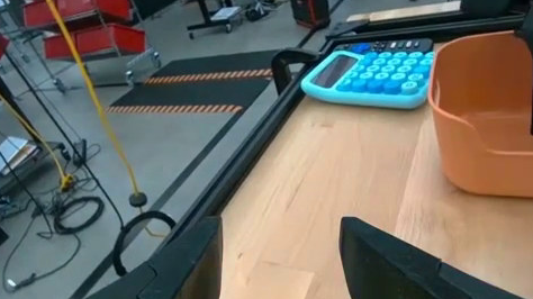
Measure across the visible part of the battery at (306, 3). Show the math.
Physical size ≈ 33.5 cm
Edge pixels: (291, 5), (327, 1)
Size in pixels = √((327 - 291)² + (5 - 1)²) = 36 px
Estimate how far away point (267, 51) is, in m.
3.101
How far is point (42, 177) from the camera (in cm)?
243.6
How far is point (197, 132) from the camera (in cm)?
229.1
